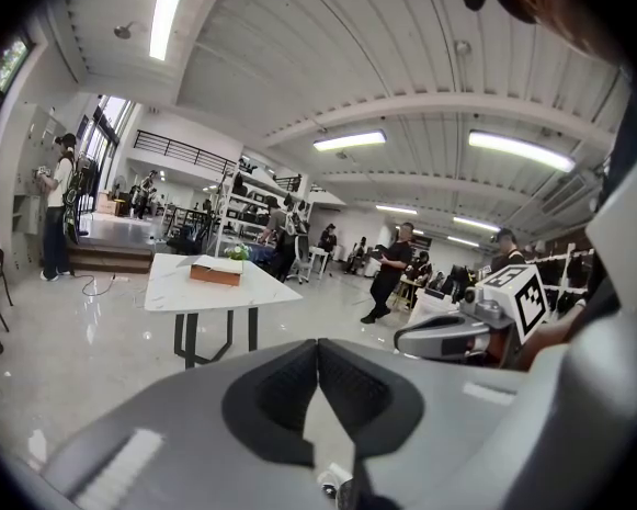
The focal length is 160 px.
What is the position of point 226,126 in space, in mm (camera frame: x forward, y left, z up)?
(2431, 1715, 2462)

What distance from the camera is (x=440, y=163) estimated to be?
7.635ft

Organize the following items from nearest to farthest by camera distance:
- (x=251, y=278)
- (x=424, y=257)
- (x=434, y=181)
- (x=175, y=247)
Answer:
1. (x=251, y=278)
2. (x=175, y=247)
3. (x=434, y=181)
4. (x=424, y=257)

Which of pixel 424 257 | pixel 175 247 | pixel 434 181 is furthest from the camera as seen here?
pixel 424 257

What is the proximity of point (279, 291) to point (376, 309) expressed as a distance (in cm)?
220.2

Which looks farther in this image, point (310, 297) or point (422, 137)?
point (310, 297)

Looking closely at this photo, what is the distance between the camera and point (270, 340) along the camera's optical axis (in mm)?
1506

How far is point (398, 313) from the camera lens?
10.963 feet

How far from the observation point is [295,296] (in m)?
0.86

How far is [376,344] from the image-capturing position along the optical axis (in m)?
1.93

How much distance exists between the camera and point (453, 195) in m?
3.16

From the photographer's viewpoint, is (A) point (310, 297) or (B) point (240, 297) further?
(A) point (310, 297)

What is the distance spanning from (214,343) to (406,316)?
3.51 meters

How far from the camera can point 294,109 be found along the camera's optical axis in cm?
204.7

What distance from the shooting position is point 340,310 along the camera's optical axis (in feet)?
9.06

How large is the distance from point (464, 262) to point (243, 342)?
6808 millimetres

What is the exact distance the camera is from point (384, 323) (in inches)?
104.64

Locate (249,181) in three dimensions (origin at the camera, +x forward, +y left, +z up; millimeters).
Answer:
(3040, 1384, 1500)

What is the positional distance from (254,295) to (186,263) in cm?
34.6

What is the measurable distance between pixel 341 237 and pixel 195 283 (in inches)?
203.53

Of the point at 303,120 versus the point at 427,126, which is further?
the point at 303,120

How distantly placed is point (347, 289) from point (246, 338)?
323.4 cm

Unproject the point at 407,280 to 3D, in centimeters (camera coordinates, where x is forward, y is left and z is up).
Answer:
(336.9, -194.7, -54.2)
